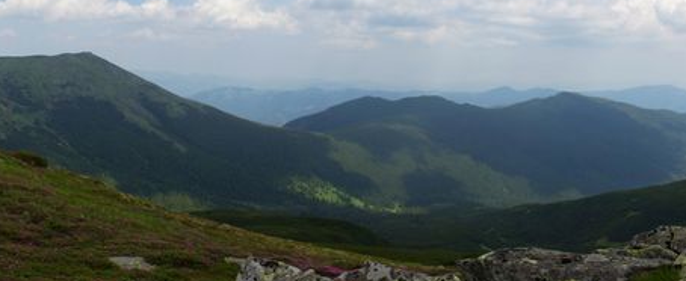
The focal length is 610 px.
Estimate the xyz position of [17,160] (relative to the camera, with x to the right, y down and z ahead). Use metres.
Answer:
(-38.37, 2.39, 69.93)

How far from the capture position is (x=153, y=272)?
32765 millimetres

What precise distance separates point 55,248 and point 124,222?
42.6 ft

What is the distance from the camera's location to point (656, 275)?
669 inches

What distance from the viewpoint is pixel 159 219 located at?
55.9 metres

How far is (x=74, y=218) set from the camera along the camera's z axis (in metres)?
43.4

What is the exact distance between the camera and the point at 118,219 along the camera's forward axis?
48.9 m

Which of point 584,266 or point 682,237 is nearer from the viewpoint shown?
point 584,266

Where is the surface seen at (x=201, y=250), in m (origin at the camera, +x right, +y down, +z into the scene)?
(-9.83, 7.49, 42.28)

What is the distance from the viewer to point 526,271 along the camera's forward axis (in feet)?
62.6

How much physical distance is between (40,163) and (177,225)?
32.4 m

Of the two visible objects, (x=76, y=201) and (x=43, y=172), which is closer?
(x=76, y=201)

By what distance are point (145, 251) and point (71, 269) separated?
21.9 feet

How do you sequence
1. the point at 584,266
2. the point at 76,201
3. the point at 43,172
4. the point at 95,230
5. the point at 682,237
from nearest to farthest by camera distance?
the point at 584,266
the point at 682,237
the point at 95,230
the point at 76,201
the point at 43,172

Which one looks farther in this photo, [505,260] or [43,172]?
[43,172]

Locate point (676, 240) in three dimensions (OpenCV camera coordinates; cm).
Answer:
(1303, 388, 2539)

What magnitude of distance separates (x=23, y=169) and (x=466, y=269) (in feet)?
186

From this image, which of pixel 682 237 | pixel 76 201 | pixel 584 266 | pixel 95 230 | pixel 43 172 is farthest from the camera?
pixel 43 172

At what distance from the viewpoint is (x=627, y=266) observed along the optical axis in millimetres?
18377

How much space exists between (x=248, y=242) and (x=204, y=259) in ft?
64.2

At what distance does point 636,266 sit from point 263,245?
41.8 m

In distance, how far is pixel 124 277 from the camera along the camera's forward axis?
30795 millimetres

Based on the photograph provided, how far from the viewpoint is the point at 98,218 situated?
4665cm
